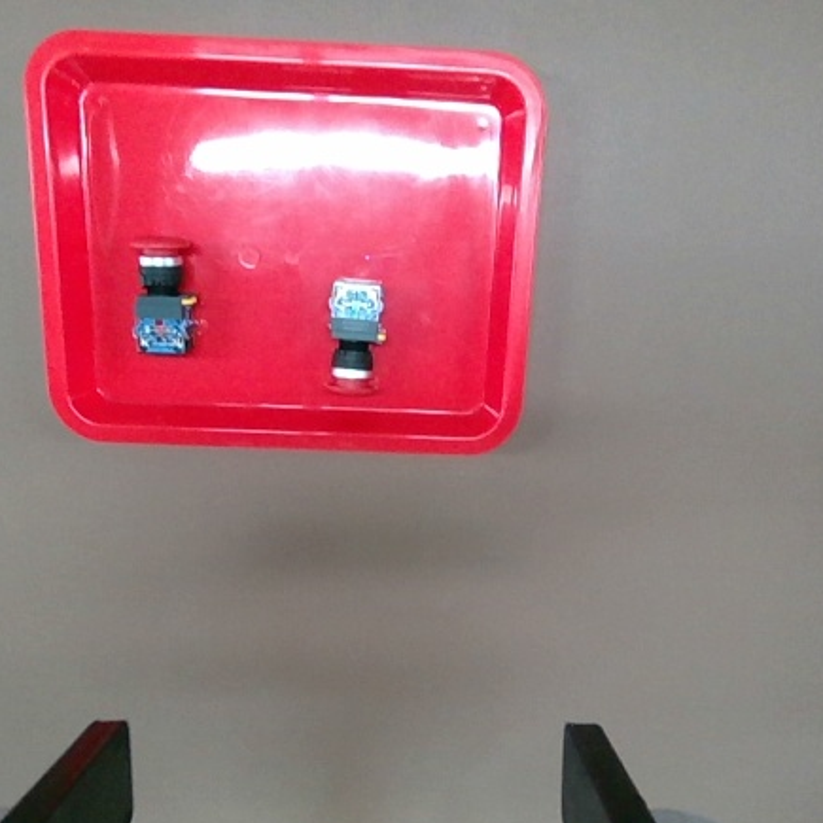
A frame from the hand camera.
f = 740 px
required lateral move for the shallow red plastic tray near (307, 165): left
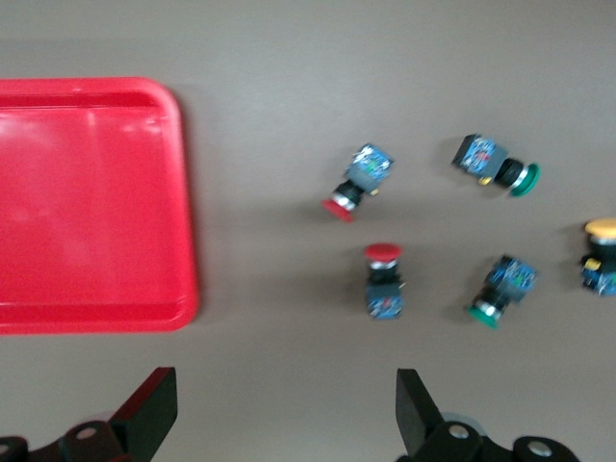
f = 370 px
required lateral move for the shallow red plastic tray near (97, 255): left
